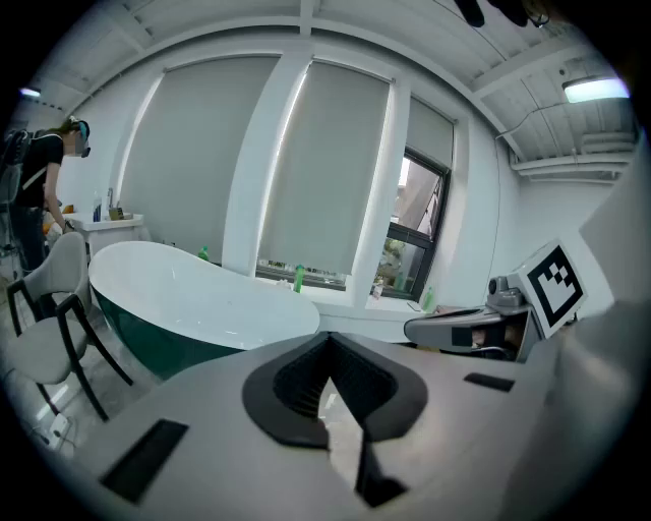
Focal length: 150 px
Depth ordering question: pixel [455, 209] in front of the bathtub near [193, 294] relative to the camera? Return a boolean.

False

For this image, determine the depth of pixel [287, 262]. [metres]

It's about 1.156 metres away.

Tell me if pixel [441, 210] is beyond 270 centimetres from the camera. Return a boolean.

False

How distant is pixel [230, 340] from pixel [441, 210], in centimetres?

I get 209.4 centimetres.

